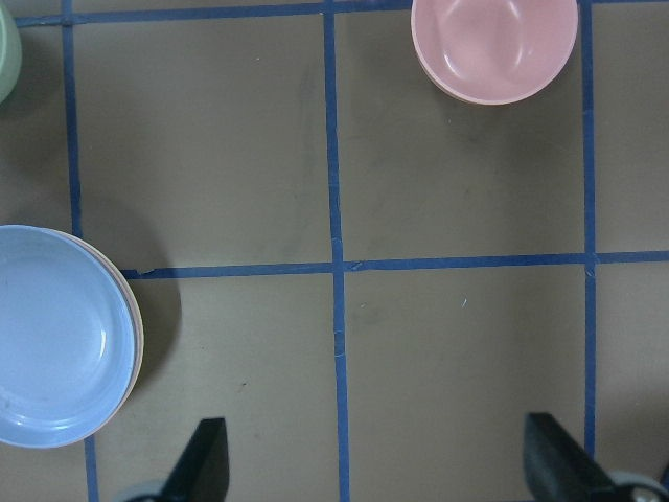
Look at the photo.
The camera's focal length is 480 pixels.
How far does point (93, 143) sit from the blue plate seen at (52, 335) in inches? about 7.3 in
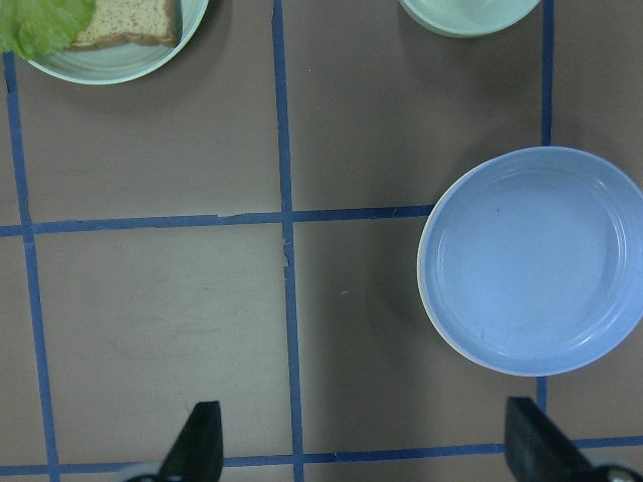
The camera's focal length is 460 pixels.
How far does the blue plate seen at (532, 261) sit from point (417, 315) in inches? about 4.7 in
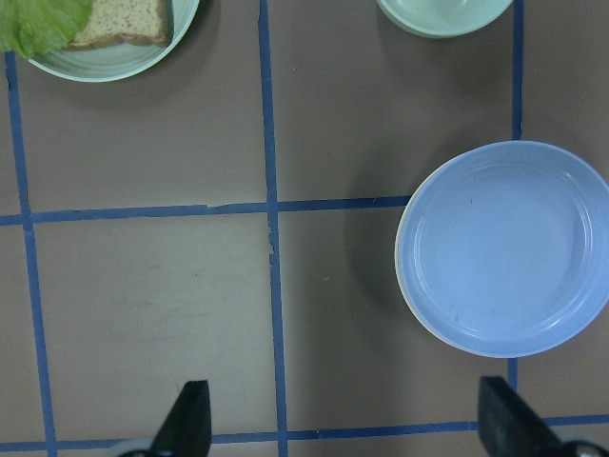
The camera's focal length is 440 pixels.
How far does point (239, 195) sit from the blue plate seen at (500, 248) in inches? about 10.4 in
